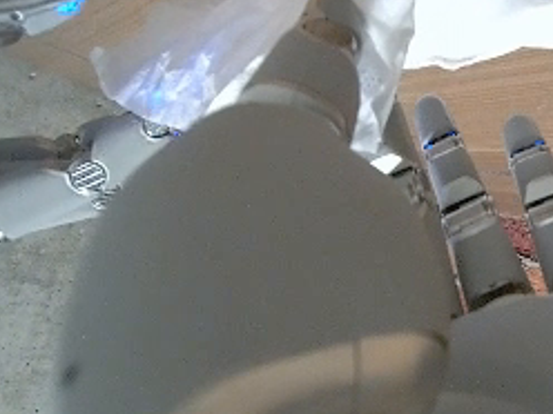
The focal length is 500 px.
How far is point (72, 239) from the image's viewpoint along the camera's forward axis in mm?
930

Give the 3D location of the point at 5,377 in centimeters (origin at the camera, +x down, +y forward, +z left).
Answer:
(23.1, 91.6, 37.5)

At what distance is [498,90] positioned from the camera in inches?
12.01

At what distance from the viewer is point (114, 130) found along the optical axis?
24.3cm

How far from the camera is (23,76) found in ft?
2.978

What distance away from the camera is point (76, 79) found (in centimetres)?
89.1

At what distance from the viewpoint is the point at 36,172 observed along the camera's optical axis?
0.792 feet

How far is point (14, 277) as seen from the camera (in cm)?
90.4

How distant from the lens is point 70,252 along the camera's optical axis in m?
0.931

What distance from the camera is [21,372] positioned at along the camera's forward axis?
0.923 meters
